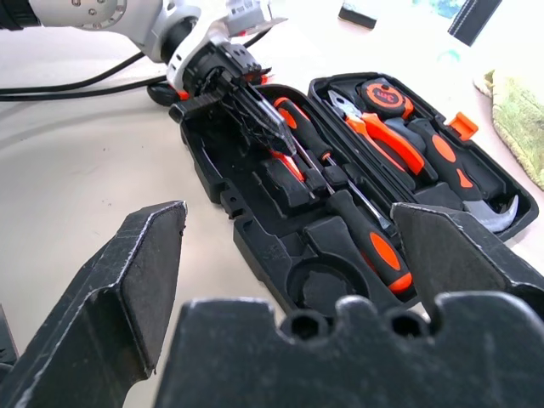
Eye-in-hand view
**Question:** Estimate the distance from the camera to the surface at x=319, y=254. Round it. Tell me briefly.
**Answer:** 24 centimetres.

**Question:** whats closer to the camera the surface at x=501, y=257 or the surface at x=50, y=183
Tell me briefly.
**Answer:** That would be the surface at x=501, y=257.

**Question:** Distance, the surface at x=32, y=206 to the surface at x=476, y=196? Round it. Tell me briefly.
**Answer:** I get 38 centimetres.

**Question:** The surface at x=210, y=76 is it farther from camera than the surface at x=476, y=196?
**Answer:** Nope.

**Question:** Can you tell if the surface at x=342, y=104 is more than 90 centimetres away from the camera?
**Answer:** Nope.

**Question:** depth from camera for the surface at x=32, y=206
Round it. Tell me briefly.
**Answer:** About 24 centimetres from the camera.

